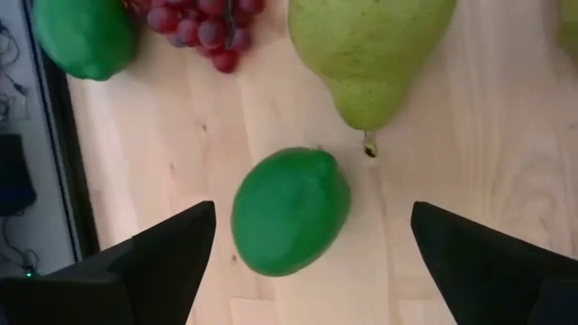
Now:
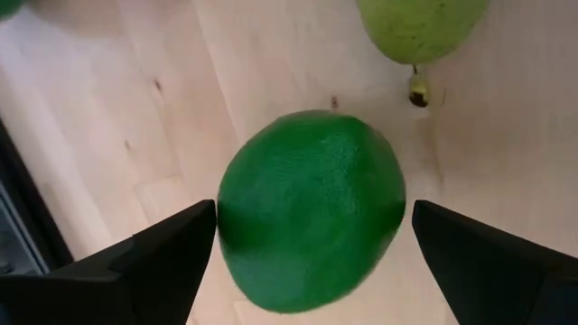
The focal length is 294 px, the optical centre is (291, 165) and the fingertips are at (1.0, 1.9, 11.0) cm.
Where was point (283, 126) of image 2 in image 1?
[282, 155]
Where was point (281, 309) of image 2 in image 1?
[267, 268]
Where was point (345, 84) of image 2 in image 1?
[325, 138]
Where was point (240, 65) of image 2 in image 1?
[262, 120]
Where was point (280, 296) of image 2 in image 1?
[268, 258]
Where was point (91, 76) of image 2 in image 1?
[158, 116]
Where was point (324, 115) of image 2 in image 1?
[309, 150]
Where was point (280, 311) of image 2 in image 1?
[266, 271]
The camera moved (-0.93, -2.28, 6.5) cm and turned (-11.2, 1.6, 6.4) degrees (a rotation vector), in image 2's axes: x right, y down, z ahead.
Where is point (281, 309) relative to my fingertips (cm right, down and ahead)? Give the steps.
In image 1: (267, 268)
Lens distortion: small
Corrected for the turn = (267, 268) rotated by (11.2, -1.6, -6.4) degrees = (268, 209)
Shift in y = 209 - 309 = -100 px
Pixels from centre = 209 - 165 = 44 px
Depth = (focal length * move down - pixels from centre * move ahead) / shift = (294 * (-2.28) - 44 * 6.5) / (-100) = (-670.32 - 286) / (-100) = -956.32 / (-100) = 9.6 cm
Right of the camera = (x - centre x) * depth / focal length = (281 - 291) * 9.6 / 294 = -0.3 cm
Down from the camera = (y - centre y) * depth / focal length = (309 - 165) * 9.6 / 294 = 4.7 cm
Offset = (right, down, depth) - fingertips = (-0.3, 4.7, 9.6) - (1.0, 1.9, 11.0) = (-1.3, 2.8, -1.4) cm
If I closed now, would that point be between the fingertips? no
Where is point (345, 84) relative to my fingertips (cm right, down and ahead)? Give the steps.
In image 1: (325, 138)
Lens distortion: small
Corrected for the turn = (325, 138) rotated by (11.2, -1.6, -6.4) degrees = (311, 75)
Shift in x = 311 - 345 = -34 px
Pixels from centre = 311 - 291 = 20 px
Depth = (focal length * move right - pixels from centre * move ahead) / shift = (294 * (-0.93) - 20 * 6.5) / (-34) = (-273.42 - 130) / (-34) = -403.42 / (-34) = 11.9 cm
Right of the camera = (x - centre x) * depth / focal length = (345 - 291) * 11.9 / 294 = 2.2 cm
Down from the camera = (y - centre y) * depth / focal length = (84 - 165) * 11.9 / 294 = -3.3 cm
Offset = (right, down, depth) - fingertips = (2.2, -3.3, 11.9) - (1.0, 1.9, 11.0) = (1.2, -5.2, 0.9) cm
If I closed now, would that point be between the fingertips? no
